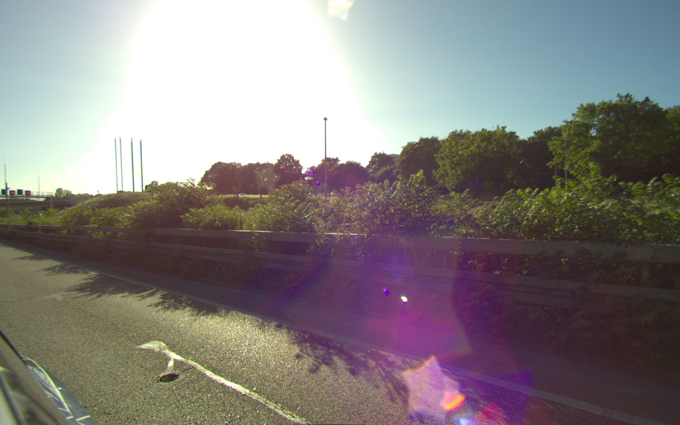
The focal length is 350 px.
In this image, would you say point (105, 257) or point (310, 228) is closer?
point (310, 228)

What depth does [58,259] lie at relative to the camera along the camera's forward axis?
13.8 metres

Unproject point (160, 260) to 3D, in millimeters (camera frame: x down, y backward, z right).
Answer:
(1362, -9975, -4923)

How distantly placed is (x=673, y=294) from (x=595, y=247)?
0.74m

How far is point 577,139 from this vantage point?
4994cm

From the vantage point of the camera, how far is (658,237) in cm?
370

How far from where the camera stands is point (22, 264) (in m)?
12.1

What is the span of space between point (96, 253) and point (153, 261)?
5246 millimetres

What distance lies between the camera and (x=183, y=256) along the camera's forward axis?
30.7 ft

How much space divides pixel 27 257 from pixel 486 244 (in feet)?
57.8

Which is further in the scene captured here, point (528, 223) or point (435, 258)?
point (435, 258)

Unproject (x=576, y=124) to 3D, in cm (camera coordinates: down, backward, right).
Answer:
(-1159, -4853, 3312)

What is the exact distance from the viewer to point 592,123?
157 ft

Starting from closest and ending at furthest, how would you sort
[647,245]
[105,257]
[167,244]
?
1. [647,245]
2. [167,244]
3. [105,257]

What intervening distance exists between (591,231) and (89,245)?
1600cm

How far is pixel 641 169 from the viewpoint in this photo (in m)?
60.9

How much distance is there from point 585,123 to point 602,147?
19.3 ft

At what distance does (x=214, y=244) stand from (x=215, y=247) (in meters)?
0.13

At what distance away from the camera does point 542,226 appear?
4.40m

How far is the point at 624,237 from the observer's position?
12.6 feet

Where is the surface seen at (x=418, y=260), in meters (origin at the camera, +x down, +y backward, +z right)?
(0.77, -5.65, 1.33)

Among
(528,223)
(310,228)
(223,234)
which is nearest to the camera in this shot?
(528,223)

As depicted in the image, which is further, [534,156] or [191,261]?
[534,156]
